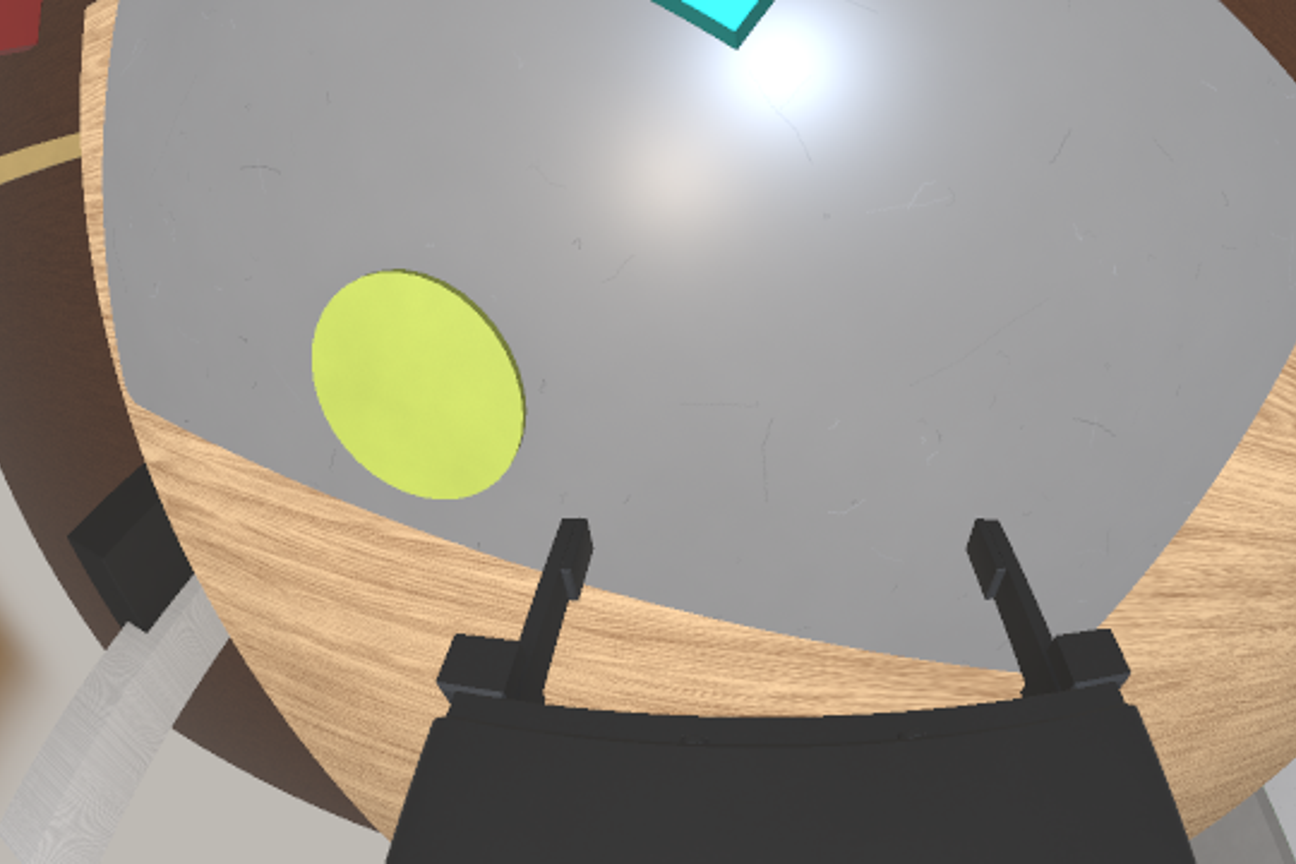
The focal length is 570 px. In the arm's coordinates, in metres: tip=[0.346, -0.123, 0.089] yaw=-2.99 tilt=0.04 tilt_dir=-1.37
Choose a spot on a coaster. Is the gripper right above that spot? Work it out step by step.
Coaster: pixel (418, 385)
Spot straight below the gripper: (772, 394)
Error right in the image ≈ -0.132 m
Error up in the image ≈ 0.007 m
Image right, in the arm's axes = (cos(yaw), sin(yaw)) = (cos(-2.99), sin(-2.99)) = (-0.989, -0.151)
Image up, in the arm's axes = (-sin(yaw), cos(yaw)) = (0.151, -0.989)
Move = error right × image right + error up × image up = -0.132 × (-0.989, -0.151) + 0.007 × (0.151, -0.989) = (0.132, 0.013) m
Target = tip + move = (0.346, -0.123) + (0.132, 0.013) = (0.478, -0.110) m
Distance to move = √(0.132² + 0.013²) = 0.133 m
Lined up (within 0.02 m)? 0.133 ≥ 0.02, so no
